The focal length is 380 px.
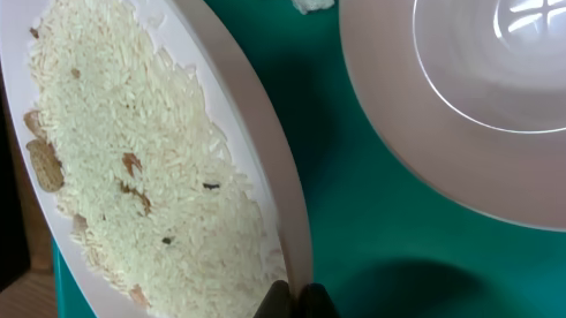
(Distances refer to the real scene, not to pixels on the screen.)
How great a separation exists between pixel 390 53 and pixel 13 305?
1.149ft

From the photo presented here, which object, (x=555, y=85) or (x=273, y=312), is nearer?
(x=273, y=312)

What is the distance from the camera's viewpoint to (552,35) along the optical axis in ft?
0.397

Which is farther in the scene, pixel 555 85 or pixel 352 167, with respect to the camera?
pixel 352 167

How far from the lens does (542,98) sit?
4.96 inches

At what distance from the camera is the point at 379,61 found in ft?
0.366

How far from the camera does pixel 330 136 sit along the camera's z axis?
16.4cm

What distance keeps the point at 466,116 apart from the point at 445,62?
0.021 metres

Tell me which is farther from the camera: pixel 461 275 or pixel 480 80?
pixel 461 275

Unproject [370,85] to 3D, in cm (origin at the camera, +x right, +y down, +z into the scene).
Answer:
(2.5, -2.1, 10.8)

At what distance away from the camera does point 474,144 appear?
0.124 m

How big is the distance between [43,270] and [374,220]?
0.819 ft

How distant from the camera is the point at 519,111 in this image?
0.129 metres

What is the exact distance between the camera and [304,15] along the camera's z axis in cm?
15.3

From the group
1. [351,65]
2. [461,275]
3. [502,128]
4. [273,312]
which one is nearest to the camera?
[273,312]

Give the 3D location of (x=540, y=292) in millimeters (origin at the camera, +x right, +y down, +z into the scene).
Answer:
(107, 55, 148)

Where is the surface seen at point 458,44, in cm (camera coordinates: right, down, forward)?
(6.3, -4.1, 13.2)

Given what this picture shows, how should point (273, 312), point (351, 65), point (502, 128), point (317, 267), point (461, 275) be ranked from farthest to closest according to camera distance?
point (317, 267) > point (461, 275) > point (502, 128) > point (351, 65) > point (273, 312)

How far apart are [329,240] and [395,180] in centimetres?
4.4

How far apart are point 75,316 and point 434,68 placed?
26.2 cm

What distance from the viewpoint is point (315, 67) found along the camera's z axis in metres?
0.158

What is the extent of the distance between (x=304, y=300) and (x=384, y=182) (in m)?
0.091

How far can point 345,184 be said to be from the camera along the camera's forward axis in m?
0.167
